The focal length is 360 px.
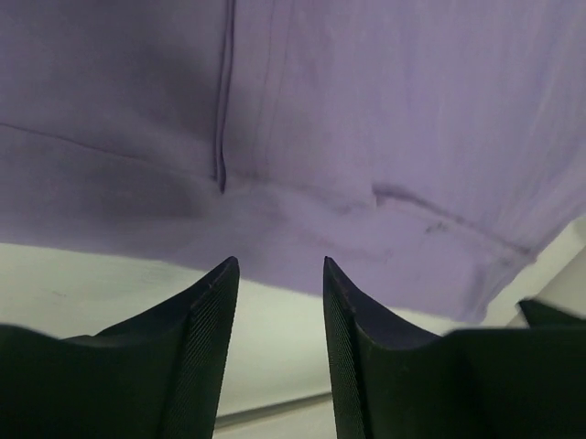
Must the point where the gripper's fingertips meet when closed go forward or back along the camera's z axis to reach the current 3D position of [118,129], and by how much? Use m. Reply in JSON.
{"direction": "back", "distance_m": 0.024}

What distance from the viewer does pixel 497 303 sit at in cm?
57.5

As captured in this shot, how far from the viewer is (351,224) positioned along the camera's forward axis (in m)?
0.23

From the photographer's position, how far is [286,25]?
0.440 feet

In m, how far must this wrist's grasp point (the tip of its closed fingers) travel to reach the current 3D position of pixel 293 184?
0.05

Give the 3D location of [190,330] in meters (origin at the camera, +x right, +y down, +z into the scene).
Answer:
(-0.023, 0.024, 0.081)

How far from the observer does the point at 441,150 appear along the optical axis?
236 millimetres

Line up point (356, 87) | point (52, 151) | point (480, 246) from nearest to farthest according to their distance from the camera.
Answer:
point (52, 151)
point (356, 87)
point (480, 246)

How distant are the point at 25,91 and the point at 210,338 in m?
0.09

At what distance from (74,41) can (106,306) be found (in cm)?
11.8

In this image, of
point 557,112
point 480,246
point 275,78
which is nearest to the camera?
point 275,78

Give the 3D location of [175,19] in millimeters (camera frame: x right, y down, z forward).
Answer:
(-38, -65, 115)

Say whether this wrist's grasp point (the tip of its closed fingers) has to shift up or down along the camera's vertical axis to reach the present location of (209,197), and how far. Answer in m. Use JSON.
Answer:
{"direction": "up", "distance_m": 0.028}

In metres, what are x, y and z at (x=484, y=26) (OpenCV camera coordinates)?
(0.101, -0.104, 0.187)

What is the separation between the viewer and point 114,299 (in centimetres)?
17.2

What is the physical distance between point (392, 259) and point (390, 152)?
0.11 m

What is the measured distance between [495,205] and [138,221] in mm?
316

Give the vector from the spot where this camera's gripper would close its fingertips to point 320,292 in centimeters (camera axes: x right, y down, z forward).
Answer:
(2.6, 3.4, 11.6)

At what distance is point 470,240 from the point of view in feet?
1.17

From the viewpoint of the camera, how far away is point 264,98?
148 mm

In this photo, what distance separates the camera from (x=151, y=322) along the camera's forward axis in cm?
8.1

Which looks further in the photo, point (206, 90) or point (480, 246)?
point (480, 246)

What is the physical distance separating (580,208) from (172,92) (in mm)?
574

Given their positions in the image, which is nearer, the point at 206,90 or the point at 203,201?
the point at 206,90

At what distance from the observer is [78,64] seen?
0.357 ft

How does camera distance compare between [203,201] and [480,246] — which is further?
[480,246]

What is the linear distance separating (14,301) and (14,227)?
0.124 feet
